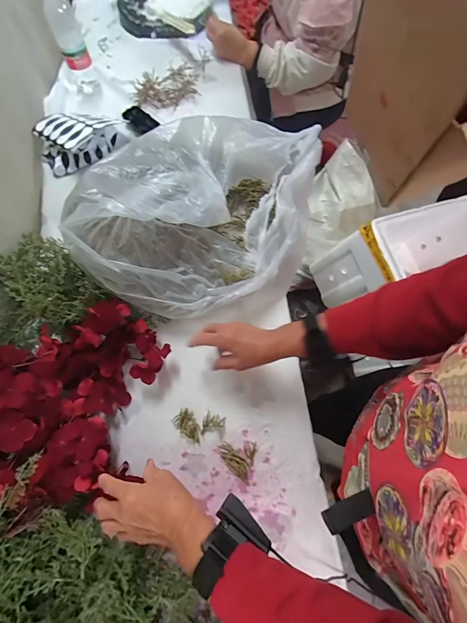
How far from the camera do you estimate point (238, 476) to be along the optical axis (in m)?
0.507

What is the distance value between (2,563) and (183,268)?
47.2 cm

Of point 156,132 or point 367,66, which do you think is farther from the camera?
point 156,132

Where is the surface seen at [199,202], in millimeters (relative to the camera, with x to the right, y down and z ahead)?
(-62, -198, 570)

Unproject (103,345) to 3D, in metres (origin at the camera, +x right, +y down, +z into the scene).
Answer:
(-0.218, 0.056, 0.523)

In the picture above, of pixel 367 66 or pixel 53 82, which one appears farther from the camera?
pixel 53 82

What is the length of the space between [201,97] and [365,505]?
37.85 inches

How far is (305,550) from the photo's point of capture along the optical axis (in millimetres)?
474

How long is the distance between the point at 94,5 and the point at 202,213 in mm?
1014

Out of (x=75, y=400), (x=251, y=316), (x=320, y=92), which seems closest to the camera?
(x=75, y=400)

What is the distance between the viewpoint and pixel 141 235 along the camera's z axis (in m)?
0.554

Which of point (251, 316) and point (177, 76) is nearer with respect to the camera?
point (251, 316)

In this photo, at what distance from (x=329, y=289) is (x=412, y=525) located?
2.579 feet

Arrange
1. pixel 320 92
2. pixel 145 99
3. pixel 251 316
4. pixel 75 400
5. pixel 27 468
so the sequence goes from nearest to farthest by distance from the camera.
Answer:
pixel 27 468
pixel 75 400
pixel 251 316
pixel 145 99
pixel 320 92

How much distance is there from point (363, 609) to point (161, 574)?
260 millimetres

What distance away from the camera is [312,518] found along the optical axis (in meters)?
0.487

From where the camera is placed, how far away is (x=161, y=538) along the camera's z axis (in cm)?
35.9

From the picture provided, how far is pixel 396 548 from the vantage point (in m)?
0.300

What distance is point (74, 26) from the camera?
2.472 ft

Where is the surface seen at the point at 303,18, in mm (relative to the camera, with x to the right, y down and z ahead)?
(177, -739, 786)

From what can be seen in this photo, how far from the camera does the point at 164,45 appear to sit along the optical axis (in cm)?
91.4

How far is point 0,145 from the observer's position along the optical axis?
66.4 centimetres

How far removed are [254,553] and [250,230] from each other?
1.734 feet
